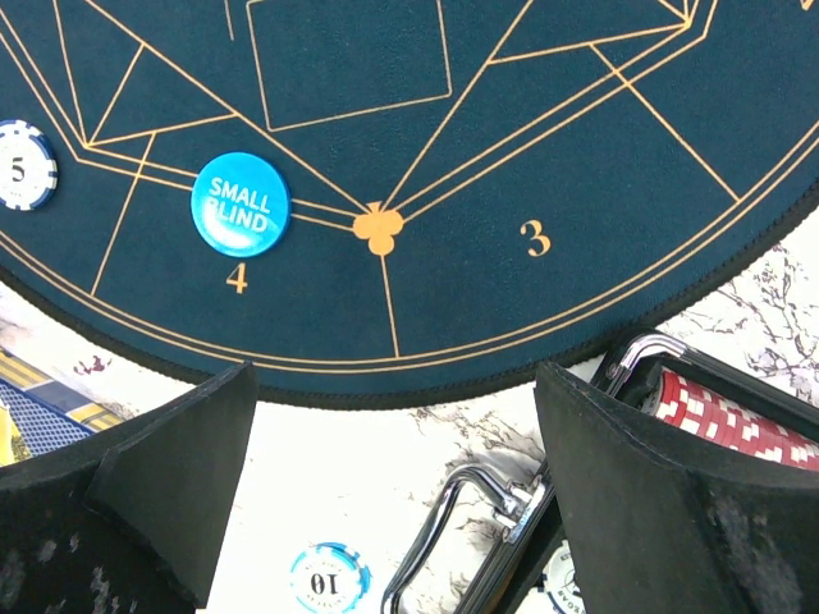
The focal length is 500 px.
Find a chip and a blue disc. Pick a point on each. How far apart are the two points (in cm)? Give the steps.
Chip: pixel (27, 156), depth ~ 25.6 cm
Blue disc: pixel (239, 198), depth ~ 24.2 cm
Difference across the image ~ 11.8 cm
Depth difference = 25.6 - 24.2 = 1.4 cm
Straight-line distance = sqrt(difference across the image**2 + depth difference**2) = sqrt(11.8**2 + 1.4**2) = 11.9 cm
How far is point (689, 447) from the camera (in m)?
0.082
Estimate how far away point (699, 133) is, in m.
0.216
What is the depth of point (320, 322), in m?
0.252
